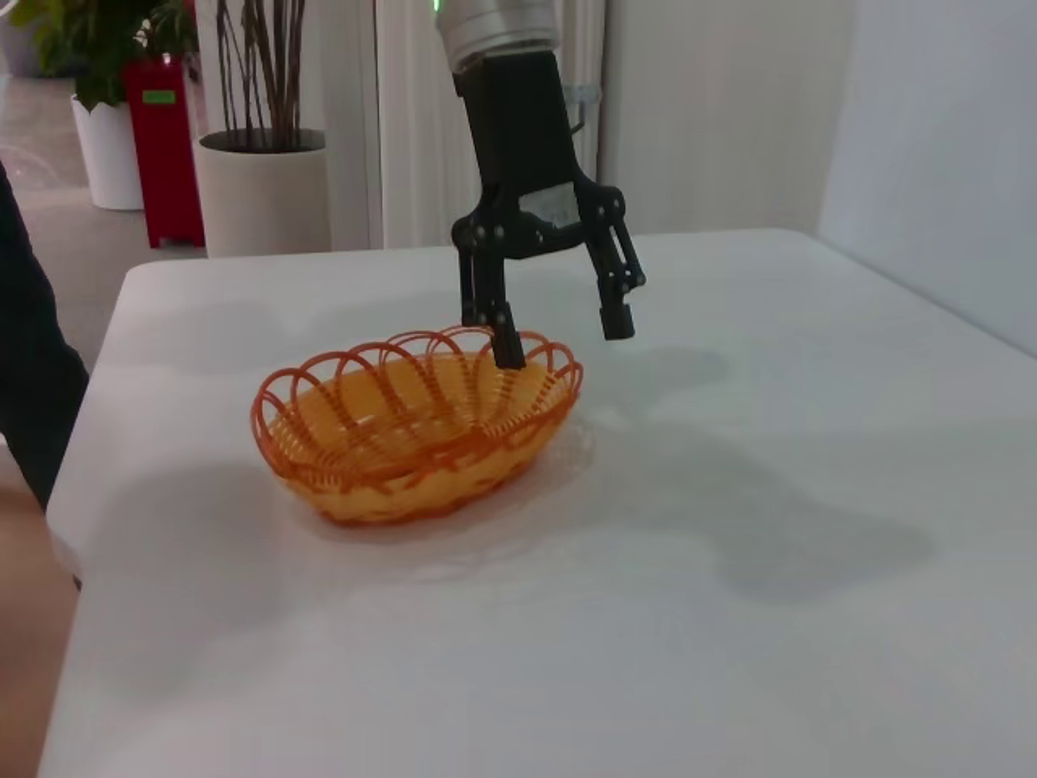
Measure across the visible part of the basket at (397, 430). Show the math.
True span ≈ 15.9 cm
Edges: (268, 463), (580, 384)
Apparent span = √((580 − 268)² + (463 − 384)²) = 322 px
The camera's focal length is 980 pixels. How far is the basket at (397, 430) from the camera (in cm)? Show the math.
Distance = focal length × true span ÷ apparent span = 980 × 15.9 ÷ 322 = 48.4 cm
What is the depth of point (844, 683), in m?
0.36
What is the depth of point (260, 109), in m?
2.66
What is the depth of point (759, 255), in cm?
85.7
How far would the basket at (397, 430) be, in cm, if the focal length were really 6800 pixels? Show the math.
Distance = focal length × true span ÷ apparent span = 6800 × 15.9 ÷ 322 = 335.8 cm
